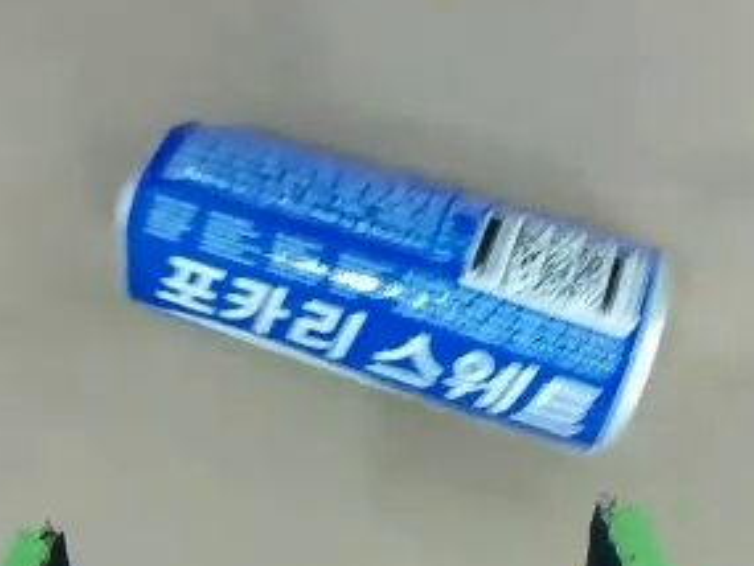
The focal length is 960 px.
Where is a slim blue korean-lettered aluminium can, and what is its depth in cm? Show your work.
Pixel: (493, 310)
Edges: (124, 192), (651, 359)
Size in the image = sqrt((651 - 124)^2 + (359 - 192)^2) = 553 px
Real size: about 13.0 cm
Distance = focal length * real size / size in the image = 960 * 13.0 / 553 = 22.6 cm
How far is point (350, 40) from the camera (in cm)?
25.8
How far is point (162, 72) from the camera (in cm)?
27.5
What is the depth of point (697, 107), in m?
0.234
